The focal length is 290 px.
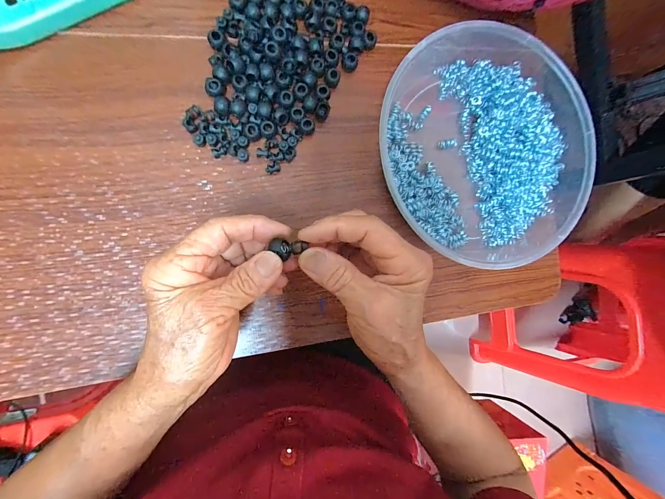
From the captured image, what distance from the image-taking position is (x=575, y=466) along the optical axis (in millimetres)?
1024

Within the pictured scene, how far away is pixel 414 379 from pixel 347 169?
0.194 m

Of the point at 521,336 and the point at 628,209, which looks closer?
the point at 628,209

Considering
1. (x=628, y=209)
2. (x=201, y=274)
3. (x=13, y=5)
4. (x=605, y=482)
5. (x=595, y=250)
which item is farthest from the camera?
(x=605, y=482)

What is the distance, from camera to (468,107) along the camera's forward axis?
0.304 metres

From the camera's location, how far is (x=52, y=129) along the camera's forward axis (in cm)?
23.5

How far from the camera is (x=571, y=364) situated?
74.0 centimetres

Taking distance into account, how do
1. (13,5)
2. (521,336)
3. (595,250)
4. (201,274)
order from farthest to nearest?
(521,336), (595,250), (13,5), (201,274)

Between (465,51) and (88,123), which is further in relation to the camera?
(465,51)

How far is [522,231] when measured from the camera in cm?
31.1

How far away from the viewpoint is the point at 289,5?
0.879 feet

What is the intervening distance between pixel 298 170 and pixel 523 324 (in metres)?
1.381

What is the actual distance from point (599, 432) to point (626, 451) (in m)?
0.080

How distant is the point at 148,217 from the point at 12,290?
0.370 ft

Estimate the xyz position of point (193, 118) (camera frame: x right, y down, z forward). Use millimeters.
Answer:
(-121, -113, 251)

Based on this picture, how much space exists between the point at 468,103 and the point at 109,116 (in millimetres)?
338

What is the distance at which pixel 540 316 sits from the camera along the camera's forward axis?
1176 millimetres

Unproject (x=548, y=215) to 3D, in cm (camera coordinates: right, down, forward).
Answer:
(22.9, -3.6, 30.7)

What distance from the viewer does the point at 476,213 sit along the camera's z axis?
12.22 inches

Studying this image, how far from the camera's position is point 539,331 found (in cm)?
118.4

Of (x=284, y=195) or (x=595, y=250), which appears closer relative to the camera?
(x=284, y=195)

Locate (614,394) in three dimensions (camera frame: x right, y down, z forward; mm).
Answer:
(647, 333, 665)

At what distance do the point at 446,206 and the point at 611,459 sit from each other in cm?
149.2
